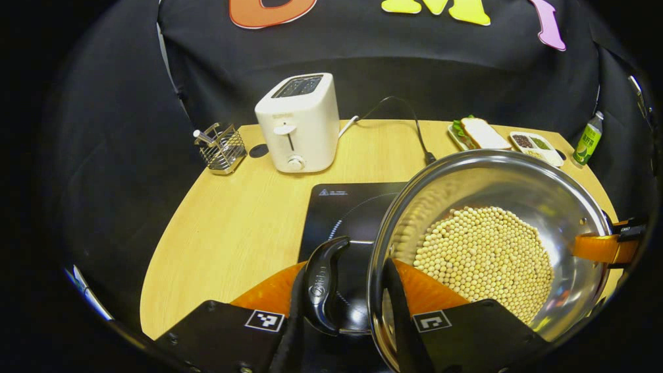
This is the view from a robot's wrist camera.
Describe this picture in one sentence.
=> A gripper holds a shiny metal pot of pale round beans or chickpeas over a wooden table with a white toaster, a black cooktop and some food on it, in front of a dark cloth backdrop.
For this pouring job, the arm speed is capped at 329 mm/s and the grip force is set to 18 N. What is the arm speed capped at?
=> The arm speed is capped at 329 mm/s.
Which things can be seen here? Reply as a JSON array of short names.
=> ["metal pot", "pale round beans", "white toaster", "black cooktop", "wooden table", "wire basket", "power cable", "white dishes with food", "green bottle", "gripper with orange fingers", "square black-and-white markers", "colourful letters", "black cloth backdrop"]
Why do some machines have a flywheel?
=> A flywheel stores energy as it spins, which helps keep the machine's speed steady.
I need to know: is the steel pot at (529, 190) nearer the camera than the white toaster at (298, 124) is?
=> Yes.
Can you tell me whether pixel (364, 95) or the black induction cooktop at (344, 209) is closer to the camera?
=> The black induction cooktop at (344, 209).
